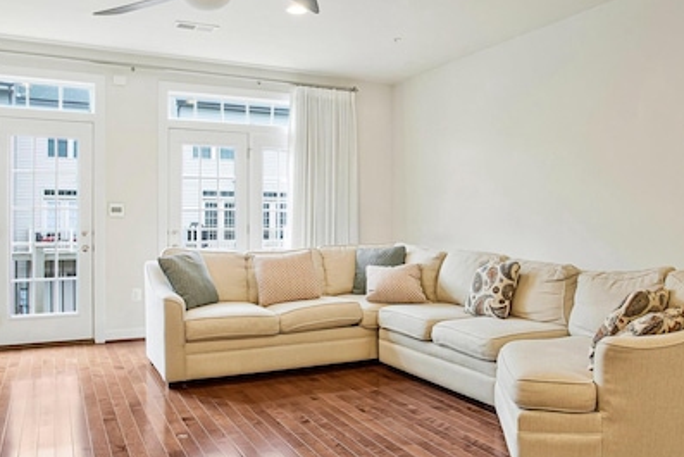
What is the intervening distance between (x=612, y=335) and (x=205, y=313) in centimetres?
282

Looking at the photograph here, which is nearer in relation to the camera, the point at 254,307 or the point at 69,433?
the point at 69,433

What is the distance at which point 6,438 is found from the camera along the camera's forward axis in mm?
3336

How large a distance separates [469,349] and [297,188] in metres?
3.36

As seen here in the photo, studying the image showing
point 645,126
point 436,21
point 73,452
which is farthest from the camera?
point 436,21

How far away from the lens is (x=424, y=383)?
4.39 meters

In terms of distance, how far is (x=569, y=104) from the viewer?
15.9 feet

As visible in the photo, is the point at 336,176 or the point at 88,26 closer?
the point at 88,26

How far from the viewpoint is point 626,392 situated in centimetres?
267

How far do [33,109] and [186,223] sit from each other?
1.74 metres

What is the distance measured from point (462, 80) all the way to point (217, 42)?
2400mm

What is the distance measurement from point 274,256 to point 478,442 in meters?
2.63

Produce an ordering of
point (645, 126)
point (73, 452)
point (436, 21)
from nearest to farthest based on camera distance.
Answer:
point (73, 452)
point (645, 126)
point (436, 21)

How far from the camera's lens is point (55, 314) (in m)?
5.84

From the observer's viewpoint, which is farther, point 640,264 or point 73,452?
point 640,264

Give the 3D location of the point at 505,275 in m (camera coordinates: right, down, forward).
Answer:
(1.19, 0.34, 4.35)

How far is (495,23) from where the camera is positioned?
16.4 ft

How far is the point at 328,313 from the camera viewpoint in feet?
15.6

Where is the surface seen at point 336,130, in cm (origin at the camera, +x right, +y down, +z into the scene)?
(-5, -111, 688)

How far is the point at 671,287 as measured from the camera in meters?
3.22

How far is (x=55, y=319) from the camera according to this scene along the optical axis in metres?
5.83

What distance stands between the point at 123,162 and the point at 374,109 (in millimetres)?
2894

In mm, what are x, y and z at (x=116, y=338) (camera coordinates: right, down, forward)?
(-2179, 1069, 5974)
